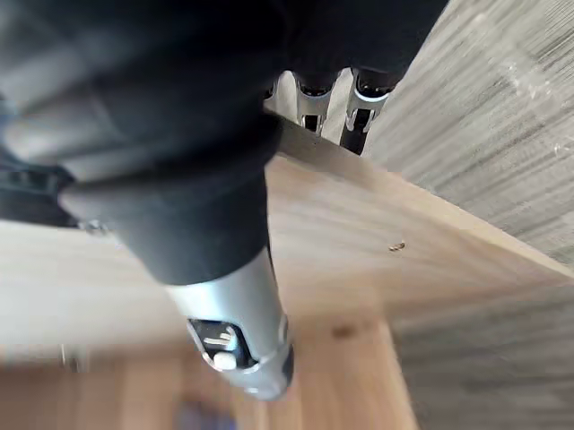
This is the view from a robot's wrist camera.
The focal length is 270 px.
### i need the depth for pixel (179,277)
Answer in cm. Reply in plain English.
I'd estimate 6.3 cm.

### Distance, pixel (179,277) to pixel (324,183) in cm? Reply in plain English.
It's about 7.0 cm.

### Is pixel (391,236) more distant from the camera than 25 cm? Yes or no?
no

